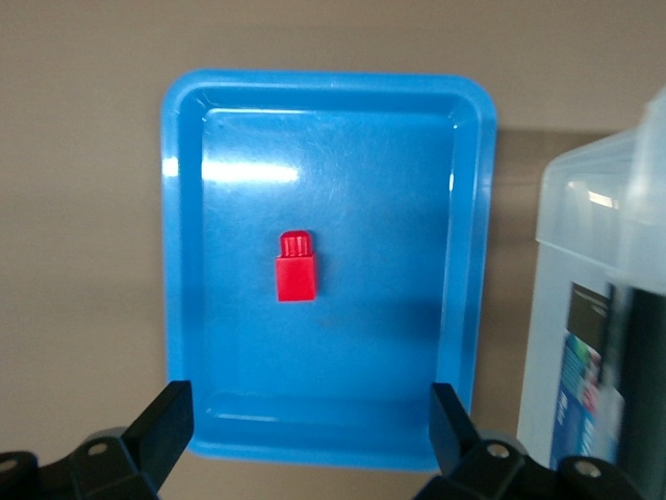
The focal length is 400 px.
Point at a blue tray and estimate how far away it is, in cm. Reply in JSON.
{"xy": [187, 313], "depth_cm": 35.3}
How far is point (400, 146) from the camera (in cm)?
34.3
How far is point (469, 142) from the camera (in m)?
0.32
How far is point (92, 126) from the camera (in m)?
0.35
